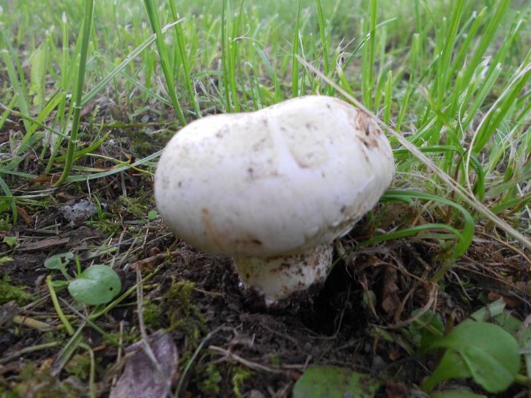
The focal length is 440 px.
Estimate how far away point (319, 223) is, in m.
0.106
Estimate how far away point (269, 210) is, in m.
0.102
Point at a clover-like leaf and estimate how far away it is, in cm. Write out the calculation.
Position in the image: (478, 356)
Endpoints: (443, 357), (519, 355)
Size in pixels = √((519 − 443)² + (357 − 355)²) = 76 px
Physical size ≈ 1.9 cm
Distance = focal length × physical size ÷ size in pixels = 440 × 1.9 ÷ 76 = 11.0 cm
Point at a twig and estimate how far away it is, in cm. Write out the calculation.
Position in the image: (242, 360)
Endpoints: (208, 348), (282, 372)
Size in pixels = √((282 − 208)² + (372 − 348)²) = 78 px
Physical size ≈ 2.1 cm
Distance = focal length × physical size ÷ size in pixels = 440 × 2.1 ÷ 78 = 11.8 cm
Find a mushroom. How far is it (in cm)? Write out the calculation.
Position in the image: (274, 187)
Endpoints: (160, 215), (391, 157)
Size in pixels = √((391 − 160)² + (215 − 157)²) = 238 px
Physical size ≈ 5.9 cm
Distance = focal length × physical size ÷ size in pixels = 440 × 5.9 ÷ 238 = 10.9 cm
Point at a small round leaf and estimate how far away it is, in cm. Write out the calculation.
Position in the image: (95, 285)
Endpoints: (69, 291), (119, 279)
Size in pixels = √((119 − 69)² + (291 − 279)²) = 51 px
Physical size ≈ 1.6 cm
Distance = focal length × physical size ÷ size in pixels = 440 × 1.6 ÷ 51 = 13.8 cm
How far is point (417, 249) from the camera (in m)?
0.148
